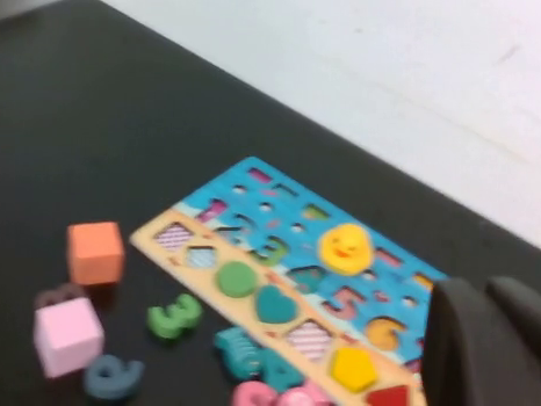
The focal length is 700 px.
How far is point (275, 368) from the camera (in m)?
0.531
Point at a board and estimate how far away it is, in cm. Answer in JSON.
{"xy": [230, 181], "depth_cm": 70.9}
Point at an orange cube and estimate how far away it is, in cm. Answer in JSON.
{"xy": [94, 251], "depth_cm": 56.6}
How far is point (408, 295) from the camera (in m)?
0.622
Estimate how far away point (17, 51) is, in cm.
84.5
